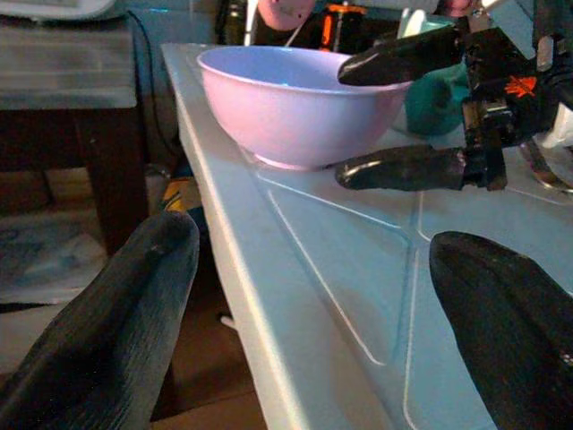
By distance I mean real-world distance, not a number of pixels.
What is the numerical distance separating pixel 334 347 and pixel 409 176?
3.56 inches

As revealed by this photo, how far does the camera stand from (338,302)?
0.486 feet

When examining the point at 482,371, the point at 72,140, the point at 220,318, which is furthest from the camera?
the point at 220,318

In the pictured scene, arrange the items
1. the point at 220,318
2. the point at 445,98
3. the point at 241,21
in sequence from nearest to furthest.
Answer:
the point at 445,98
the point at 241,21
the point at 220,318

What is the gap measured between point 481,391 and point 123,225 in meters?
0.461

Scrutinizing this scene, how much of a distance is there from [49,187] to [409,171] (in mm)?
963

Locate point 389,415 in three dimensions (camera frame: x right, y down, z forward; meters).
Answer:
(0.030, 0.061, 0.111)

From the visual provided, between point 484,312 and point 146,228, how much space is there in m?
0.076

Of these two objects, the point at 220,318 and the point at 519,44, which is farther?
the point at 220,318

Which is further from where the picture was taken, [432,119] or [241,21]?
[241,21]

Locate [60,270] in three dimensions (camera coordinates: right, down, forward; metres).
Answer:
(-0.491, 0.116, 0.758)

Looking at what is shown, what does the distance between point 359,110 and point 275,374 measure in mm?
137

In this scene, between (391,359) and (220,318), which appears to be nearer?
(391,359)

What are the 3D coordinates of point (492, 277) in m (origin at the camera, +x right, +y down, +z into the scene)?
(0.041, 0.013, 0.073)

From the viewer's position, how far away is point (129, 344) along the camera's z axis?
62 mm

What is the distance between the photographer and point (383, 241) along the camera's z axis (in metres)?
0.185

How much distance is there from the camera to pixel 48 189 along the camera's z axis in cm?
87.9

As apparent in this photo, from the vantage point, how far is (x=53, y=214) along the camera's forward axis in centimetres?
86.5

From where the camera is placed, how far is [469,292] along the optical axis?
0.081 meters

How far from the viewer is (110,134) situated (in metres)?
0.377

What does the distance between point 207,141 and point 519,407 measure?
250mm

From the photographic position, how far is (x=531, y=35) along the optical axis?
0.141 meters

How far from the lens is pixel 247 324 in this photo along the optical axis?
0.502ft
